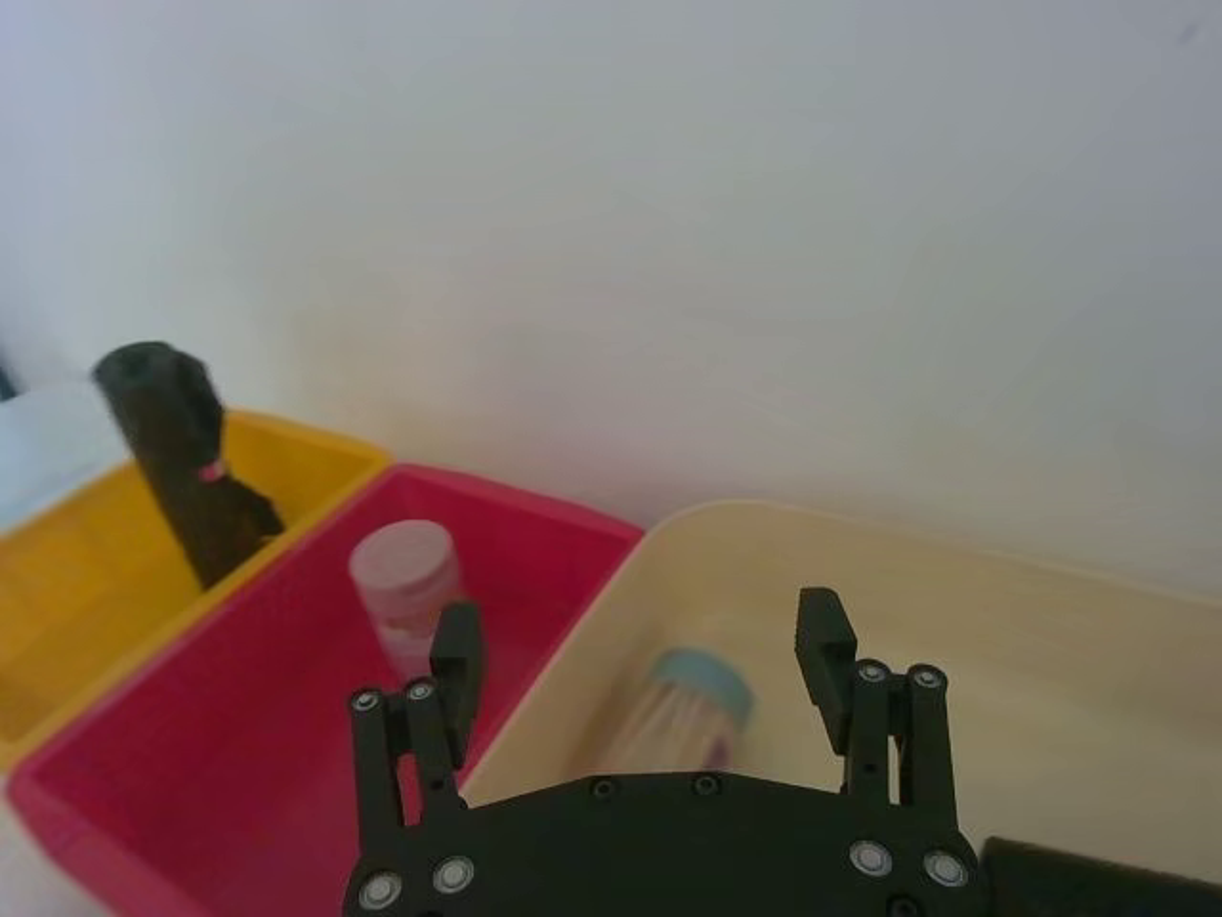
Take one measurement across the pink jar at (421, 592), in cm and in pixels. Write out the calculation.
Real size ≈ 4.5 cm
Endpoints: (370, 615), (459, 576)
Size in the image = √((459 − 370)² + (615 − 576)²) = 97 px
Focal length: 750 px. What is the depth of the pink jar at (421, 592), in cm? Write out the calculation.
Depth = focal length × real size ÷ size in the image = 750 × 4.5 ÷ 97 = 34.8 cm
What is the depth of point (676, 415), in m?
0.434
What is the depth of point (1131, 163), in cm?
26.5
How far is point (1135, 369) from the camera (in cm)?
30.0
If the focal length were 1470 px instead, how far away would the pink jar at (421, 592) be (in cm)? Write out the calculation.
Depth = focal length × real size ÷ size in the image = 1470 × 4.5 ÷ 97 = 68.2 cm
